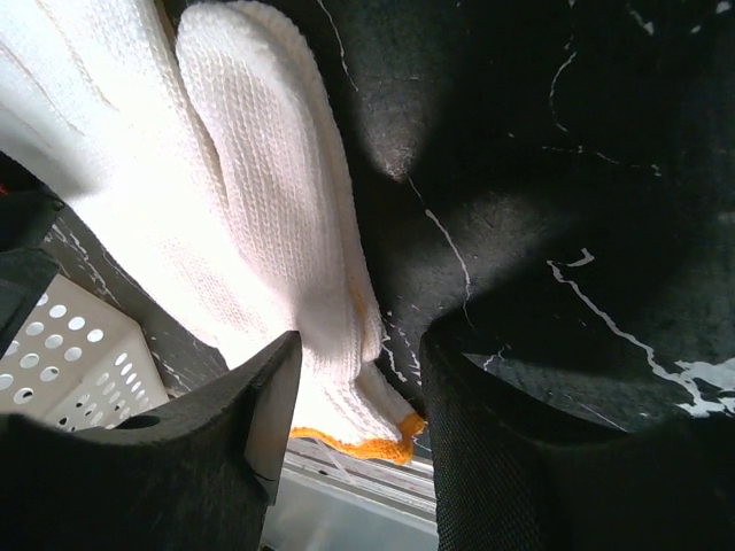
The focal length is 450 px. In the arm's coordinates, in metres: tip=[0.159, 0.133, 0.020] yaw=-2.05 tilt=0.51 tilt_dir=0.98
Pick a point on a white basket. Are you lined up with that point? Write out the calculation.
White basket: at (77, 367)
Where the gripper would land: (360, 339)
Gap right in the image ≈ -0.182 m
Gap up in the image ≈ -0.112 m
Image right, in the arm's axes = (cos(yaw), sin(yaw)) = (cos(-2.05), sin(-2.05)) = (-0.461, -0.887)
Image up, in the arm's axes = (-sin(yaw), cos(yaw)) = (0.887, -0.461)
Move = gap right × image right + gap up × image up = -0.182 × (-0.461, -0.887) + (-0.112) × (0.887, -0.461) = (-0.015, 0.213) m
Goal = tip + move = (0.159, 0.133) + (-0.015, 0.213) = (0.144, 0.346) m
Distance to move = √((-0.015)² + 0.213²) = 0.214 m
Lined up (within 0.02 m)? 0.214 ≥ 0.02, so no
